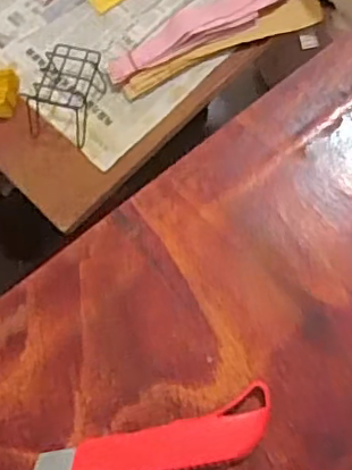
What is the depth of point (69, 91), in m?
0.846
